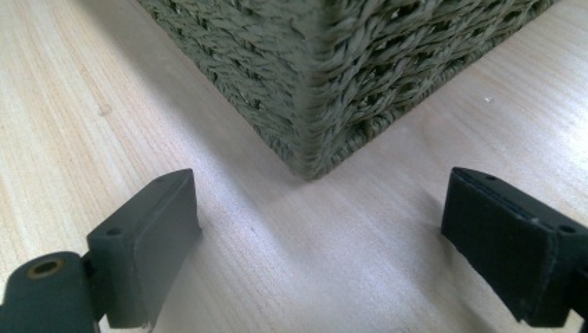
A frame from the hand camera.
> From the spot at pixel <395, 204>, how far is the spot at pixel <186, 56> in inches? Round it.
4 inches
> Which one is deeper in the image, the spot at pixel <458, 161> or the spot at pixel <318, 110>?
the spot at pixel <458, 161>
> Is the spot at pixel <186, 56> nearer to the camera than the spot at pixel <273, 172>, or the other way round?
the spot at pixel <273, 172>
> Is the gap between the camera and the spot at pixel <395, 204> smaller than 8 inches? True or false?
true
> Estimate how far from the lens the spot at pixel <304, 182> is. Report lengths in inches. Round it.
4 inches
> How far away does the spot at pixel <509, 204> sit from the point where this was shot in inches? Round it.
3 inches
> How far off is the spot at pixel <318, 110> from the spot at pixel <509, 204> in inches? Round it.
2 inches
